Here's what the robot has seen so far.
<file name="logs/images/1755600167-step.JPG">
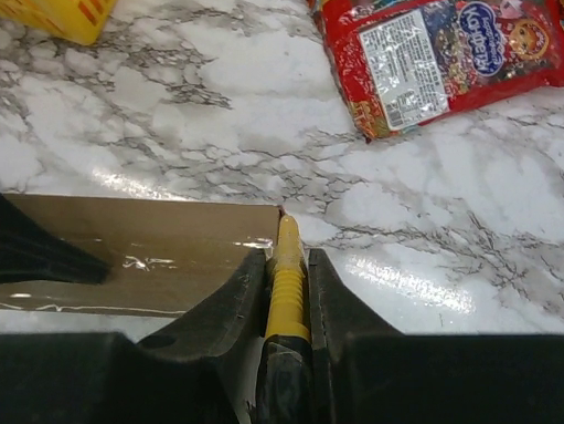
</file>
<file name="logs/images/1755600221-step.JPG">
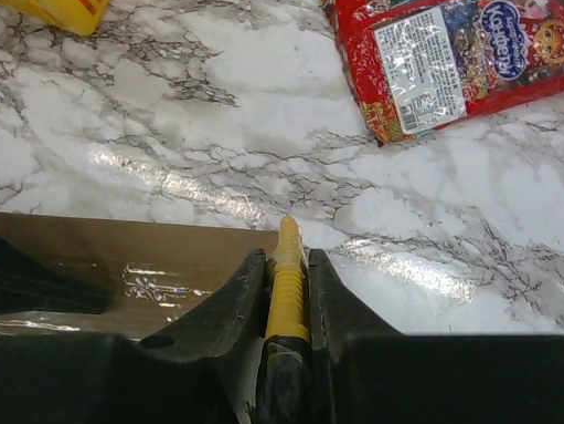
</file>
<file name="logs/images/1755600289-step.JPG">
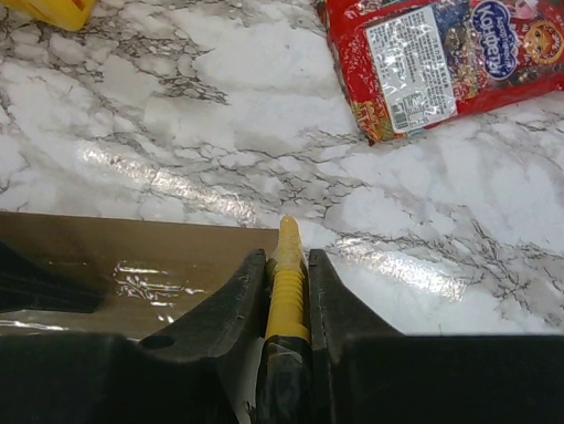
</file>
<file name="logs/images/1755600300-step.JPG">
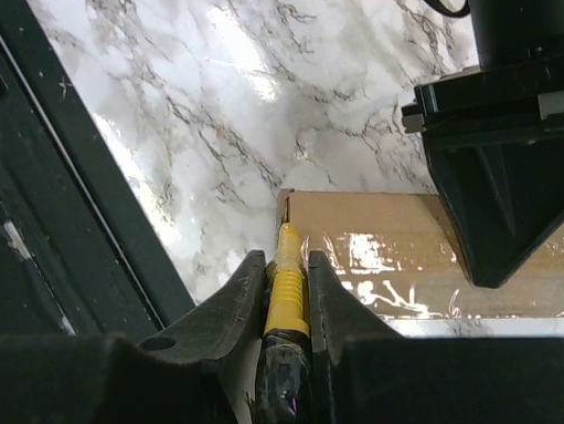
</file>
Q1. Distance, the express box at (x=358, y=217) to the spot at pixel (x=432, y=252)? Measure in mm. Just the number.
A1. 38

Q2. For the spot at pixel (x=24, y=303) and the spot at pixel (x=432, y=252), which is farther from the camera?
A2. spot at pixel (x=24, y=303)

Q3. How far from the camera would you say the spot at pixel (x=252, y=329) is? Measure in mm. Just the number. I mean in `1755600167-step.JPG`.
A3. 96

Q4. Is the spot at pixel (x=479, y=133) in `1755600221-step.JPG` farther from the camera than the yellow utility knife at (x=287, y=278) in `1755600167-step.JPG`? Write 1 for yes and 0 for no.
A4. 1

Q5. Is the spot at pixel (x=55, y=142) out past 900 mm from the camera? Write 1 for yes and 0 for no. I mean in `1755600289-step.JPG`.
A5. 0

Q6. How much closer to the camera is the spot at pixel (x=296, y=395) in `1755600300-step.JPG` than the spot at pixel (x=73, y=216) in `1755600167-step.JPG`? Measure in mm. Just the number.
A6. 161

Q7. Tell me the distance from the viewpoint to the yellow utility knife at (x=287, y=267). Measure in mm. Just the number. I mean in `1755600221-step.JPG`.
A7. 129

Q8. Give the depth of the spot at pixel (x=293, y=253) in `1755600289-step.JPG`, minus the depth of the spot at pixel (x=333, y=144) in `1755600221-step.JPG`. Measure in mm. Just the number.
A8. -269

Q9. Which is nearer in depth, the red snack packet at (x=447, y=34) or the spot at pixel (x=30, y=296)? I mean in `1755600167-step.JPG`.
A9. spot at pixel (x=30, y=296)

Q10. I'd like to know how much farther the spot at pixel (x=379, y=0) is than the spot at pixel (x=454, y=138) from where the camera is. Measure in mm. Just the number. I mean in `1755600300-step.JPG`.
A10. 230

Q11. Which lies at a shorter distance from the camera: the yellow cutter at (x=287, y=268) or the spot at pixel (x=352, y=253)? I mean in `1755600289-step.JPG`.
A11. yellow cutter at (x=287, y=268)

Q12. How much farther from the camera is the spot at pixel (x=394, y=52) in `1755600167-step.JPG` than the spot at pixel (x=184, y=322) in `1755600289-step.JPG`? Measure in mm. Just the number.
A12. 320

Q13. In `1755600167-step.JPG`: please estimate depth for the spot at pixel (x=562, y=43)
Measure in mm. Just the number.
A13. 388

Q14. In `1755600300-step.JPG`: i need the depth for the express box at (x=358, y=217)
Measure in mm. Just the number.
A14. 203

